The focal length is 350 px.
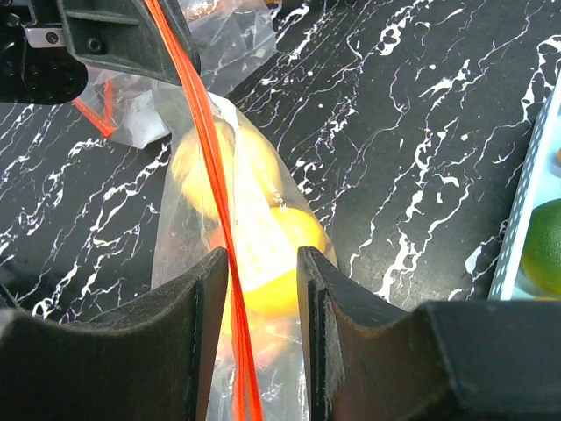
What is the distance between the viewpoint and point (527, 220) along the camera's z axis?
22.7 cm

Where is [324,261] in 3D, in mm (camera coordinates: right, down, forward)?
(15, 17, 119)

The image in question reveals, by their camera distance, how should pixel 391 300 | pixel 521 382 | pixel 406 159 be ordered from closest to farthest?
1. pixel 521 382
2. pixel 391 300
3. pixel 406 159

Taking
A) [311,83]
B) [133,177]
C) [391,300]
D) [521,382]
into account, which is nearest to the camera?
[521,382]

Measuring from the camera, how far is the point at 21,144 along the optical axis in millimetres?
534

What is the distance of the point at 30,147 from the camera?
0.53m

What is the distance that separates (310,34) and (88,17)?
0.32 meters

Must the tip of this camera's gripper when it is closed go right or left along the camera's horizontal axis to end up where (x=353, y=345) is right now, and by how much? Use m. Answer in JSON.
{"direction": "right", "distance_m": 0.020}

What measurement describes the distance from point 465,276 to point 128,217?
37.9 centimetres

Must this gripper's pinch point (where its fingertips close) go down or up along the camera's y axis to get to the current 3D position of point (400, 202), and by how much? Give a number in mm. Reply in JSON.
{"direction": "up", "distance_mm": 28}

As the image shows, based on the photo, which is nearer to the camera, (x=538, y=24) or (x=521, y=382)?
(x=521, y=382)

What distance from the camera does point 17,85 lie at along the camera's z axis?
25.9cm

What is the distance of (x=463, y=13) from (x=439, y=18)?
24mm

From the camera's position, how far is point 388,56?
389mm

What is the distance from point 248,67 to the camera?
0.43 meters

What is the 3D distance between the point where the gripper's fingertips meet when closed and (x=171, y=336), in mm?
83

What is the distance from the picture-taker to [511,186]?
312mm

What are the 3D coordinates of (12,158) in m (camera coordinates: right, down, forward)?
(-0.417, -0.086, 0.530)

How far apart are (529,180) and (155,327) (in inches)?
10.38

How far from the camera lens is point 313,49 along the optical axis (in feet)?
1.39

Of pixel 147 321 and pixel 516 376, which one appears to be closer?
pixel 516 376

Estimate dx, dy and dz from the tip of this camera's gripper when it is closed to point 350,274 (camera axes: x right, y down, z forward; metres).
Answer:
(0.075, 0.042, 0.183)

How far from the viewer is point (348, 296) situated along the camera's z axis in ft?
0.29

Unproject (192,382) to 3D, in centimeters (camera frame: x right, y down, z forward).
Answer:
(-2.2, 4.2, 8.5)

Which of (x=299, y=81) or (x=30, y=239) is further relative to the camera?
(x=30, y=239)

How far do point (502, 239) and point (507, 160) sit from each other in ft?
0.25

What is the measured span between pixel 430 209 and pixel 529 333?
1.044ft
